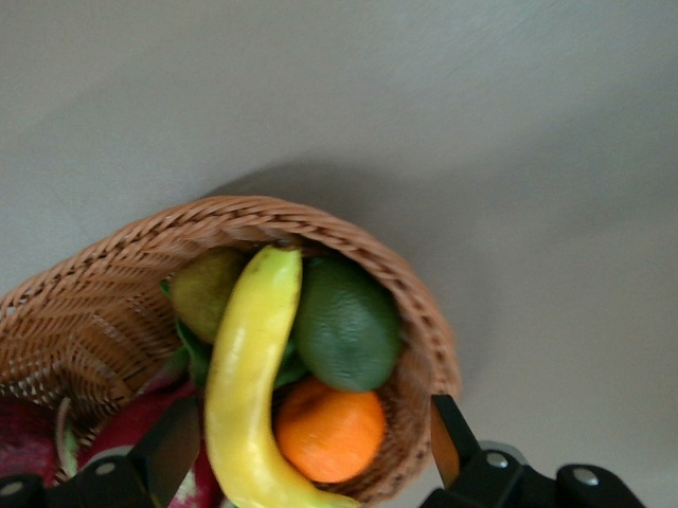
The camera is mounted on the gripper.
Tell me how to nudge the arm so it's aiming right at the yellow banana located at (255, 476). [inches]
left 1.5; down 2.9
how far r the fingers from the green fruit located at (346, 322)
[inches] Just the number.
2.7
